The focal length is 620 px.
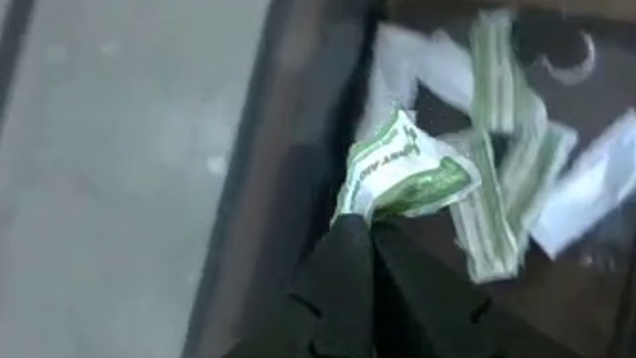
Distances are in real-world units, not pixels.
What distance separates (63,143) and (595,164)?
1338 mm

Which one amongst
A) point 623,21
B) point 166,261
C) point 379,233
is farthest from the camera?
point 166,261

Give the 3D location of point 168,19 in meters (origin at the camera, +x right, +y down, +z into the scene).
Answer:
(-0.325, -0.346, 1.320)

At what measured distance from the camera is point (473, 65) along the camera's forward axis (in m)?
0.255

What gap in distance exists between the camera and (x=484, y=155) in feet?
0.813

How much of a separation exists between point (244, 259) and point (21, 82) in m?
1.376

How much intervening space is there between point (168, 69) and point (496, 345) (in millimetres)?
1316

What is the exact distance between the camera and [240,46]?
49.49 inches

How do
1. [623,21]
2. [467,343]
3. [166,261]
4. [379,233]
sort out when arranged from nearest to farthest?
[467,343] < [379,233] < [623,21] < [166,261]

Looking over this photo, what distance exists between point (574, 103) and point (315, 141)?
107 mm

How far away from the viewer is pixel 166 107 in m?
1.304

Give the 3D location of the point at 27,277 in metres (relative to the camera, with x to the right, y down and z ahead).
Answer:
(-0.649, 0.218, 1.389)

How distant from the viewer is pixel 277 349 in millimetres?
64

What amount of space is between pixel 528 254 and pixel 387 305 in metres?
0.176

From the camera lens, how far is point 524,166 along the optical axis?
24.1 centimetres

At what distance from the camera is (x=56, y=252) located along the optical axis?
1369 mm

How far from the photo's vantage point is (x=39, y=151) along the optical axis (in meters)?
1.408

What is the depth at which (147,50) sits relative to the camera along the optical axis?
4.369 ft

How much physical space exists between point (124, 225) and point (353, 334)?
1.318 meters

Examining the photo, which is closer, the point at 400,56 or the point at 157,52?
the point at 400,56

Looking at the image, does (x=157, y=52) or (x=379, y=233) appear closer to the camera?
(x=379, y=233)

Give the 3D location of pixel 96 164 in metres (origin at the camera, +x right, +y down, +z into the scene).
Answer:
(-0.486, -0.032, 1.352)

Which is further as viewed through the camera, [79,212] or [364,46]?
[79,212]
